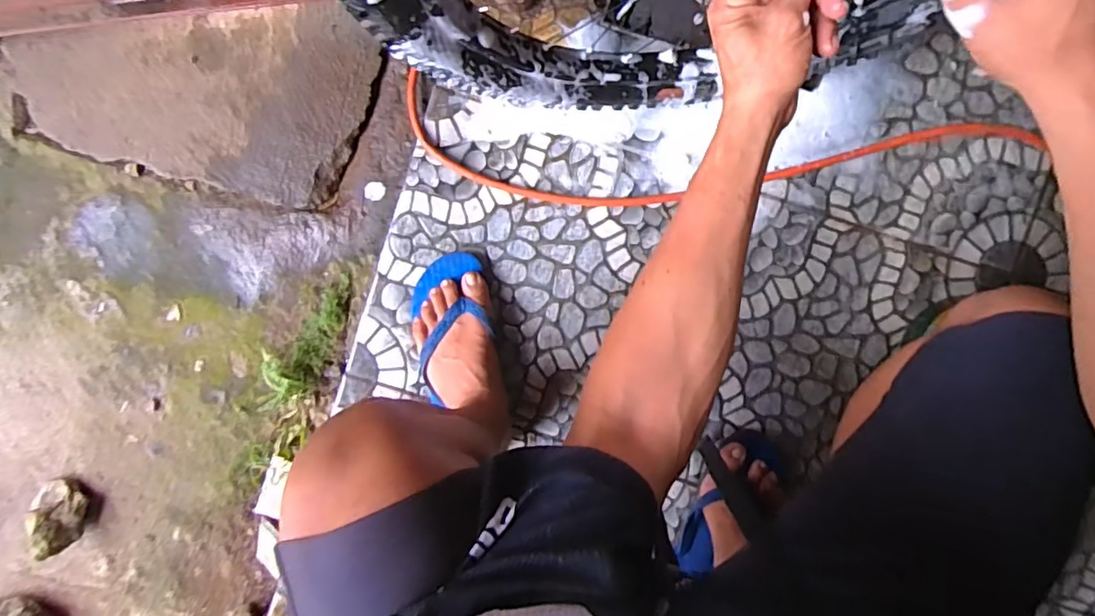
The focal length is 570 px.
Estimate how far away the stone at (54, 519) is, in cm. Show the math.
Opposite edges: (75, 479), (36, 561)
Real size ≈ 12.3 cm
Apparent size = √((75 - 36)² + (561 - 479)²) = 91 px
Depth = focal length × real size / apparent size = 570 × 12.3 / 91 = 77.0 cm
